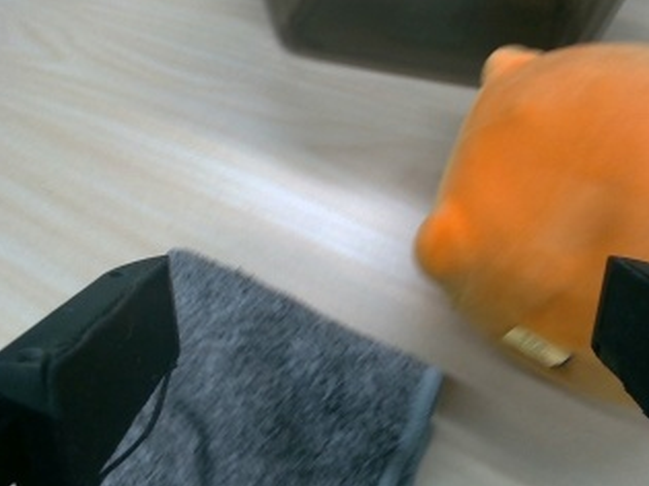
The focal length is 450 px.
shallower of the orange plush toy seen at (619, 167) and the spot at pixel (334, 174) ... the orange plush toy seen at (619, 167)
the spot at pixel (38, 153) z-depth ... 28 cm
farther one between the spot at pixel (252, 314) and the spot at pixel (310, 21) ... the spot at pixel (310, 21)
straight-line distance the orange plush toy seen at (619, 167) to the spot at pixel (310, 21) ... 26 cm
